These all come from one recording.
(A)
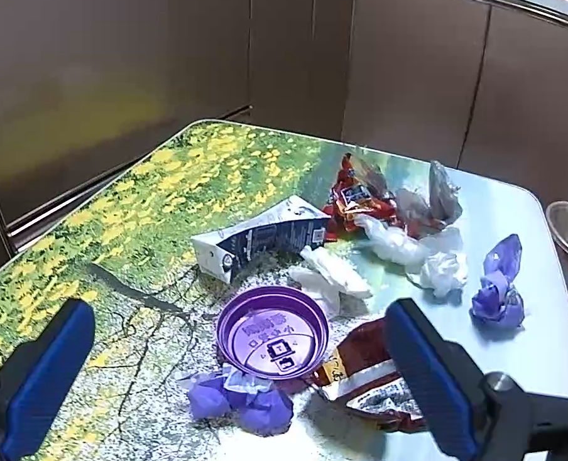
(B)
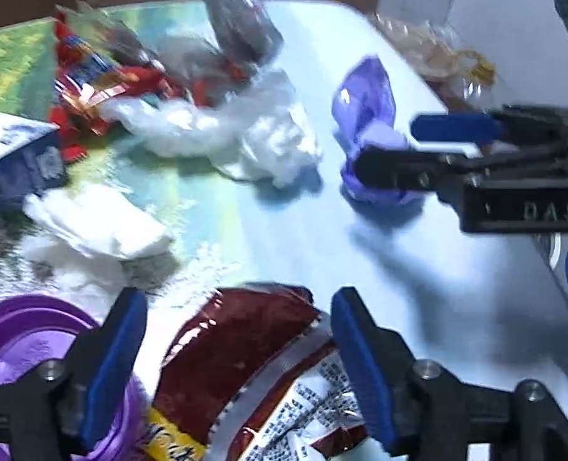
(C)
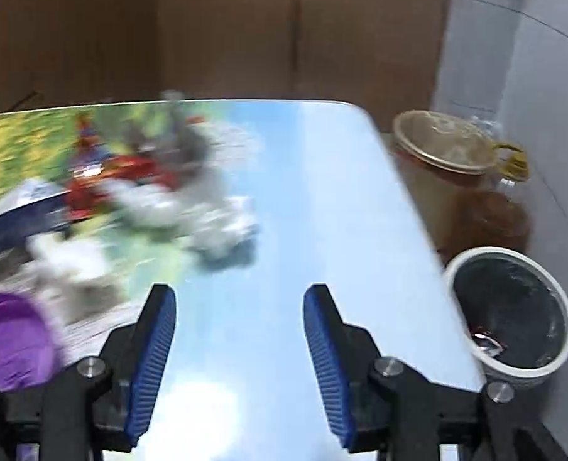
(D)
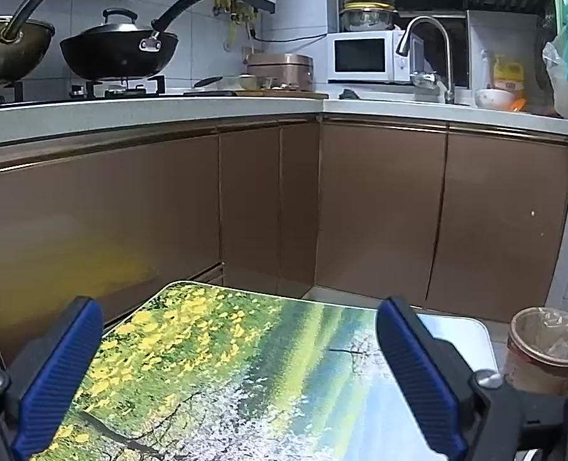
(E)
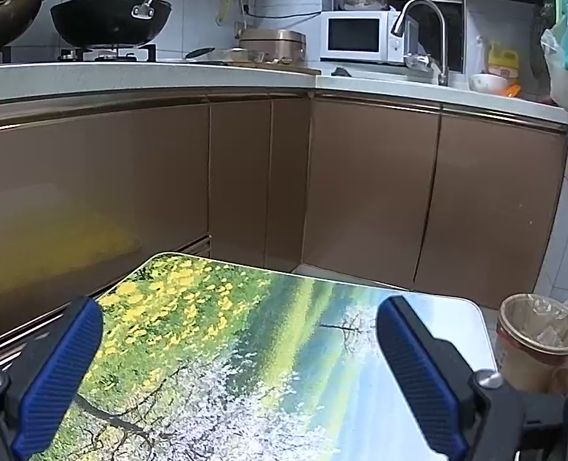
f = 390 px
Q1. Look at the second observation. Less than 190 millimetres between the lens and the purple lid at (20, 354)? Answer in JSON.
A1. {"value": true}

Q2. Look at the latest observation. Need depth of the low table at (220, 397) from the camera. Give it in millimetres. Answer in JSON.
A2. {"value_mm": 393}

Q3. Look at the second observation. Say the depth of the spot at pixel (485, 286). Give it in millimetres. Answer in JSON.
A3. {"value_mm": 205}

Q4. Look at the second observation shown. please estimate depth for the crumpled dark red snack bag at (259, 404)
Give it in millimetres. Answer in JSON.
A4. {"value_mm": 134}

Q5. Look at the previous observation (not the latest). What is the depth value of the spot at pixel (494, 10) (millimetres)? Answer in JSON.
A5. {"value_mm": 1334}

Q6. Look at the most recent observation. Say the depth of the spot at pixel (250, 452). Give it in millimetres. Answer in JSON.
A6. {"value_mm": 328}

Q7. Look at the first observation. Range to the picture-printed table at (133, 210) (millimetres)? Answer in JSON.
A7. {"value_mm": 429}

